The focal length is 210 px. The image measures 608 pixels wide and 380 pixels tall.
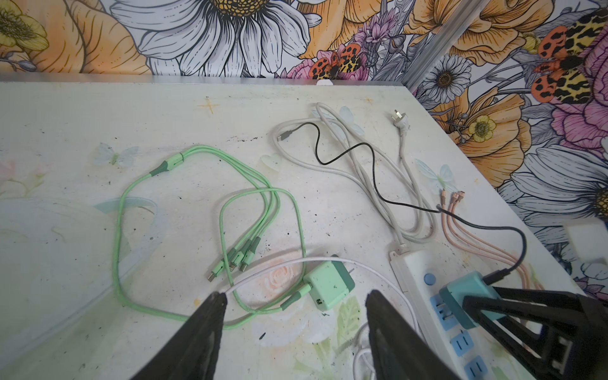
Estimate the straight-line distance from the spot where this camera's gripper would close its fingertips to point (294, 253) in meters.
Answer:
0.176

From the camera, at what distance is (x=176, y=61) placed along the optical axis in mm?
365

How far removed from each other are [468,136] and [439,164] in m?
0.215

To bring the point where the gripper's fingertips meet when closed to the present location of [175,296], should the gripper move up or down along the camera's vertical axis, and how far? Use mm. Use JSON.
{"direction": "down", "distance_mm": 52}

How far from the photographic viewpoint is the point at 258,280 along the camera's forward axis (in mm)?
239

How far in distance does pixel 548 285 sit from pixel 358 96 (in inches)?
19.93

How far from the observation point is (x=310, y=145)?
37.7cm

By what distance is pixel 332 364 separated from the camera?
0.220 meters

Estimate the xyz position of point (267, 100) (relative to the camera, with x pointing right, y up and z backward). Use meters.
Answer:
(-0.055, 0.144, -0.400)

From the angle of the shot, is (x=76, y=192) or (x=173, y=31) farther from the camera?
(x=173, y=31)

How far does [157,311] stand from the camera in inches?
7.70

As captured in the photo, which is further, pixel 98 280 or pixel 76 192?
pixel 76 192

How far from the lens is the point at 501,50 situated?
1.683ft

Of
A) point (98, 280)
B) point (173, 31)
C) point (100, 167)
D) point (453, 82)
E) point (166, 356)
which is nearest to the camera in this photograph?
point (166, 356)

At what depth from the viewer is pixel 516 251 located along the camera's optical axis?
41.6cm

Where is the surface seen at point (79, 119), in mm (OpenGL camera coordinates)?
(-269, 73, -265)

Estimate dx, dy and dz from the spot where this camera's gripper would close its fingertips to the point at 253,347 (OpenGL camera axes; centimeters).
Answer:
(-4.1, -9.8, -11.2)

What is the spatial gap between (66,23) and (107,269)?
303 mm

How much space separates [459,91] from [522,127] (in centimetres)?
16.8

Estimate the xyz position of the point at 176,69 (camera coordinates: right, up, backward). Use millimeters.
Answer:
(-211, 186, -376)

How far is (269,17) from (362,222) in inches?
14.22

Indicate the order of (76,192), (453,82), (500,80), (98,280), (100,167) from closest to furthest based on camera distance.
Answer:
(98,280)
(76,192)
(100,167)
(500,80)
(453,82)

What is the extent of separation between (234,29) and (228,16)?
0.069 ft

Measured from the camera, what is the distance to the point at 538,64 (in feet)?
1.535

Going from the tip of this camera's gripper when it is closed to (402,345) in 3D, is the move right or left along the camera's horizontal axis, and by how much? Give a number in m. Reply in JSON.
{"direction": "right", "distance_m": 0.034}

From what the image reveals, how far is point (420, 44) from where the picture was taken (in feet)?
1.962
